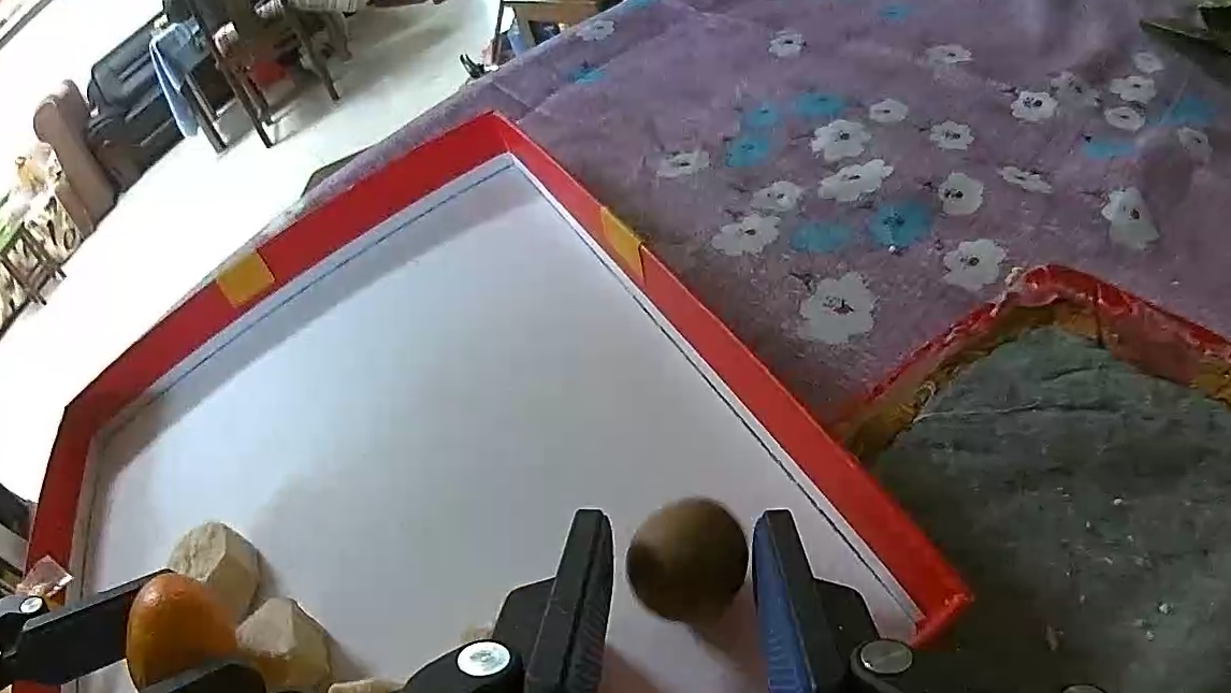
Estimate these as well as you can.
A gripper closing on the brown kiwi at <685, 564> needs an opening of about 2.3 cm.
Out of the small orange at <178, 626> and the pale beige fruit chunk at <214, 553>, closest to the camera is the small orange.
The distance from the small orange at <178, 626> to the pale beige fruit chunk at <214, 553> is 4.8 cm.
